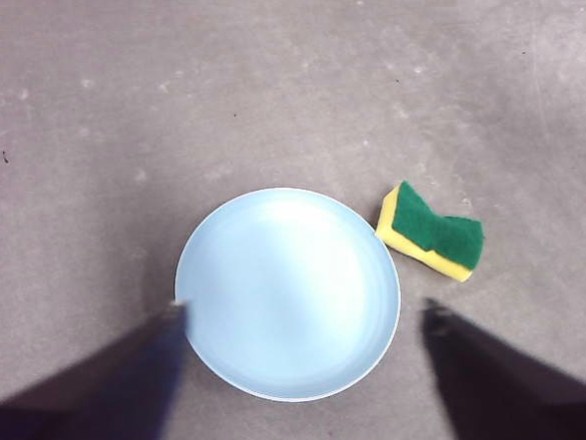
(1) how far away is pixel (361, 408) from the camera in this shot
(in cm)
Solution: 38.0 cm
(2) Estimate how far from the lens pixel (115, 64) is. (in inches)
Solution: 21.5 in
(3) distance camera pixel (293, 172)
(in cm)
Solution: 49.9 cm
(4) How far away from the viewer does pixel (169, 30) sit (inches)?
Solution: 23.3 in
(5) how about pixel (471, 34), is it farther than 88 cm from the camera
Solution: no
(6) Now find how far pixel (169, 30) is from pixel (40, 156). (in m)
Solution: 0.238 m
